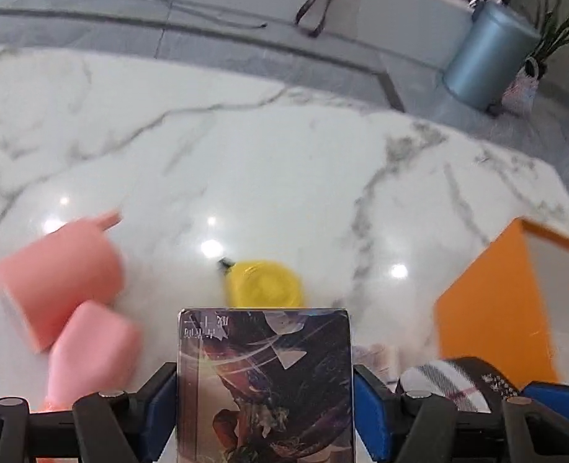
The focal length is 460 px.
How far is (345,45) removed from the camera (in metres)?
1.663

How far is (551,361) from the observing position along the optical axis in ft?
0.768

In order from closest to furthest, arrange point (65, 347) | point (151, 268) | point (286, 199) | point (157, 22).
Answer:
point (65, 347), point (151, 268), point (286, 199), point (157, 22)

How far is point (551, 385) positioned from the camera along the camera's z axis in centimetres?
18.1

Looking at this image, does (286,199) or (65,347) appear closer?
(65,347)

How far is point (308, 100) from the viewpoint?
1.744 feet

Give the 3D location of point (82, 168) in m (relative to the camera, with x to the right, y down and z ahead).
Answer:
(-0.171, -0.056, 0.365)

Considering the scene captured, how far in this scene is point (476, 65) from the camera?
159.6 cm

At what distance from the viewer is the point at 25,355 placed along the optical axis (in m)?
0.254

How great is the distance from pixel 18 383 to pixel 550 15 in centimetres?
226.0

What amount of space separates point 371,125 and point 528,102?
162.3 centimetres

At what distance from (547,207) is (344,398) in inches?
22.64

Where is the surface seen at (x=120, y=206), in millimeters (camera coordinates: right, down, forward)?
(-130, -21, 352)

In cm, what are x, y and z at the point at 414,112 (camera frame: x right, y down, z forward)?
(44.0, -40.4, 149.1)

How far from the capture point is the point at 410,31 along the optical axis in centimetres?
167.8

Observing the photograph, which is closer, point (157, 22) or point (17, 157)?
point (17, 157)

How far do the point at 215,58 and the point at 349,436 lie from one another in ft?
4.451

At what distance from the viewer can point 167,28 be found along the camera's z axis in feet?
4.498

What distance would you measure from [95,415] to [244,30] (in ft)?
5.214

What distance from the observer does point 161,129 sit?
42.4cm

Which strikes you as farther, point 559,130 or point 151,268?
point 559,130

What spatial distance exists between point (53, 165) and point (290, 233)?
0.693 feet

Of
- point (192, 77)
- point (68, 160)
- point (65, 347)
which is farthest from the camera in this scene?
point (192, 77)
